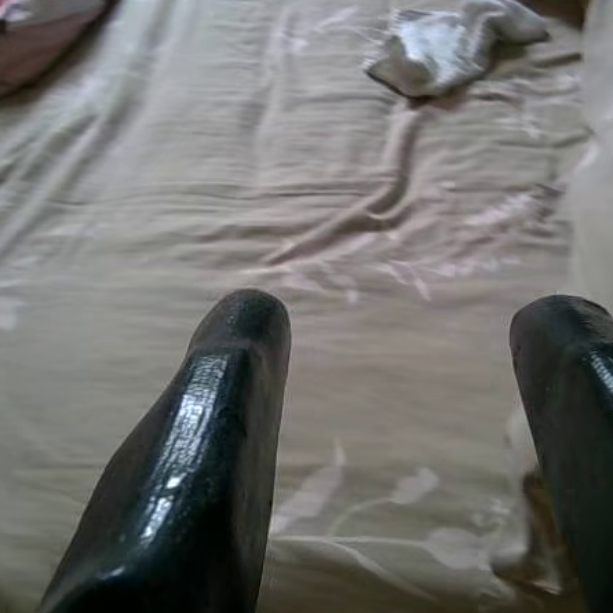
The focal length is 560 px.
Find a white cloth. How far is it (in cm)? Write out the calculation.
Position in the image: (448, 46)
Edge pixels: (367, 67), (546, 23)
Size in the image = √((546 − 367)² + (67 − 23)²) = 184 px
True size ≈ 22.5 cm
Depth = focal length × true size ÷ size in the image = 560 × 22.5 ÷ 184 = 68.5 cm
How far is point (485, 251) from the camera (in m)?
0.469
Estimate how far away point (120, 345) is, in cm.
43.6
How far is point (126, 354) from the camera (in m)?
0.430
